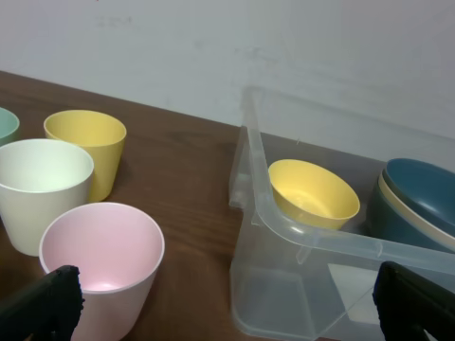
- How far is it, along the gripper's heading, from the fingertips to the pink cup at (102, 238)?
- Approx. 4.7 in.
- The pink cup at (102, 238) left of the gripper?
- Yes
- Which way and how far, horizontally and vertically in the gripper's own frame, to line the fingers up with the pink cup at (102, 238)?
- 3.6 in left, then 3.1 in down.
